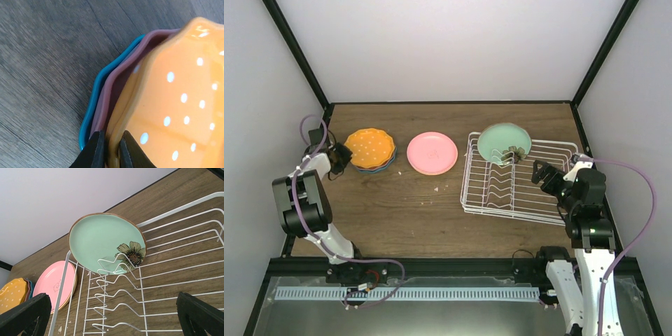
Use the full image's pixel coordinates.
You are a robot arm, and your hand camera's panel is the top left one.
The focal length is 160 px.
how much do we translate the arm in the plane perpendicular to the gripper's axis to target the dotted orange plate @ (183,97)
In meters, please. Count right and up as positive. [0.059, 0.005]
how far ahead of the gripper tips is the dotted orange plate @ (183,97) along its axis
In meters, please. 0.042
